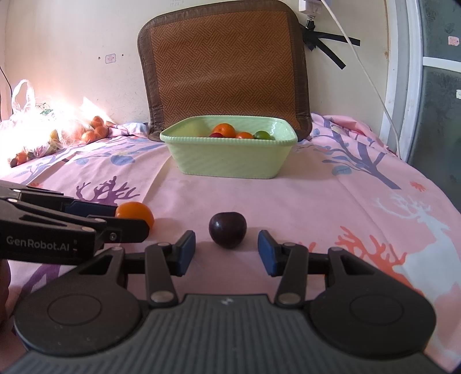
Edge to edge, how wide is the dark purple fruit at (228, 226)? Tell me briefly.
It's about 2.8 cm across.
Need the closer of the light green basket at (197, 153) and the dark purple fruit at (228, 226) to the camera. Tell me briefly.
Going with the dark purple fruit.
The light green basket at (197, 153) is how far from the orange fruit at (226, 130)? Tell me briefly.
Straight line: 12.1 cm.
